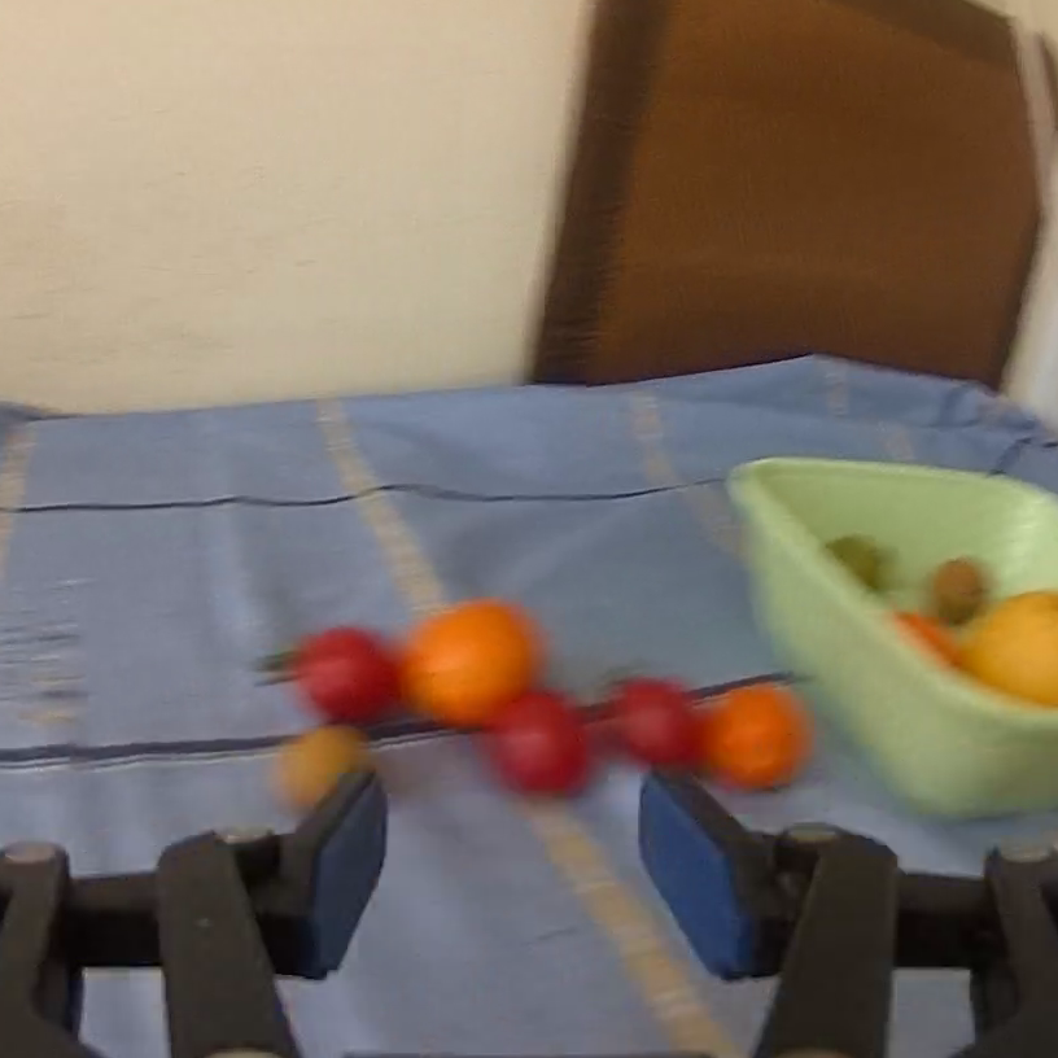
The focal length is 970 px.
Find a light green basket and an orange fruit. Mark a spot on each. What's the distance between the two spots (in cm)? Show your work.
Light green basket: at (953, 747), depth ≈ 24.9 cm
Orange fruit: at (471, 659), depth ≈ 26.0 cm
Difference in the image plane ≈ 13.7 cm
Depth difference = 26.0 - 24.9 = 1.1 cm
Total distance = √(difference in the image plane² + depth difference²) = √(13.7² + 1.1²) = 13.7 cm
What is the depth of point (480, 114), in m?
0.445
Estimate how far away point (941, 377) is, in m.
0.629
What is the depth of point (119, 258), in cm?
41.9
